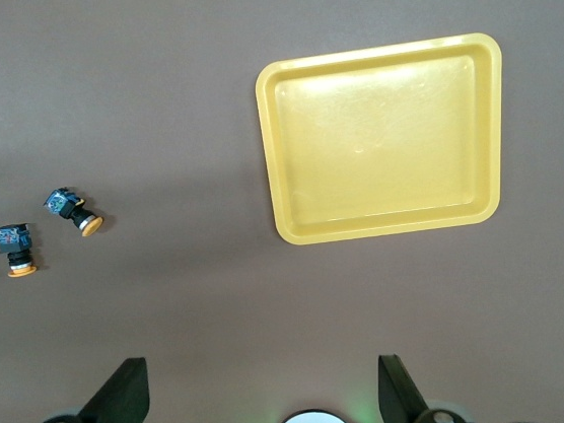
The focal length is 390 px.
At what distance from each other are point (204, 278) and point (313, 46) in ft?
1.287

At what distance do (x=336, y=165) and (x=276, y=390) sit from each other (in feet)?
1.358

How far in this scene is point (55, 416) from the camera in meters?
0.726

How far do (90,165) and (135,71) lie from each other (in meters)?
0.159

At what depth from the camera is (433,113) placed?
0.564 metres

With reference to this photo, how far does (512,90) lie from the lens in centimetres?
55.2

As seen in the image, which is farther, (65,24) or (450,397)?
(450,397)

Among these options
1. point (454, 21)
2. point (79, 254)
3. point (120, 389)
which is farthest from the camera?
point (79, 254)

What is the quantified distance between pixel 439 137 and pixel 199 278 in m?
0.433

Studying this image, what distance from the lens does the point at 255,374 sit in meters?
0.689

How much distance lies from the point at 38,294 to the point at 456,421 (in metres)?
0.731

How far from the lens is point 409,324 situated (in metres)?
0.654

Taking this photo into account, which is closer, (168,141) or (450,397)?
(168,141)

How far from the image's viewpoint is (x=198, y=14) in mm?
542

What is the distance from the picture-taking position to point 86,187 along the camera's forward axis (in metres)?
0.611

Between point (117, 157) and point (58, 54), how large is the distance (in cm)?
16.1

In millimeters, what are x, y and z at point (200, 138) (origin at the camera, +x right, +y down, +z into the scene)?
(-121, -108, 586)

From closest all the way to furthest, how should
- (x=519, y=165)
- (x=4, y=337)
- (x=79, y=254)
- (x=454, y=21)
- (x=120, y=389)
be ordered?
1. (x=120, y=389)
2. (x=454, y=21)
3. (x=519, y=165)
4. (x=79, y=254)
5. (x=4, y=337)

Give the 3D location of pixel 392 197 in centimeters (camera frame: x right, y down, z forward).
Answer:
(16.9, -2.1, 59.9)

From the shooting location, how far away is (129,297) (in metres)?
0.658

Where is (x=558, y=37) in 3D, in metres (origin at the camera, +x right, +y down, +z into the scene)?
(0.379, -0.239, 0.532)

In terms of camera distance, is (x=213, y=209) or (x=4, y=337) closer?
(x=213, y=209)

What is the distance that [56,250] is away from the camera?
0.641 meters
